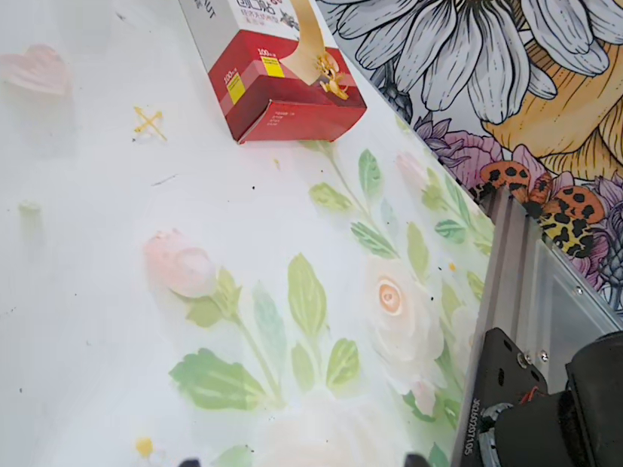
- How far away does the spot at (x=316, y=419) sit from the point where this was shot? In centimetres, please.
- 29.6 centimeters
- Say whether the spot at (x=67, y=75) sits closer to the lens than the spot at (x=434, y=190) does.
- yes
- what is distance of the spot at (x=477, y=192) to the camera
In centimetres, please.
- 61.9 centimeters
- For this image, is the spot at (x=529, y=248) less than 100 centimeters away from the camera?
- yes
- Compute the norm of the vector from the spot at (x=477, y=192) to the spot at (x=42, y=162). In centimetres, please.
- 49.6 centimeters
- Could you check which is nearer to the camera, the spot at (x=147, y=76) or the spot at (x=42, y=162)?
- the spot at (x=42, y=162)
- How far apart are the spot at (x=316, y=419) and the spot at (x=67, y=75) in real space, point to point? In centimetres, please.
- 23.6 centimeters
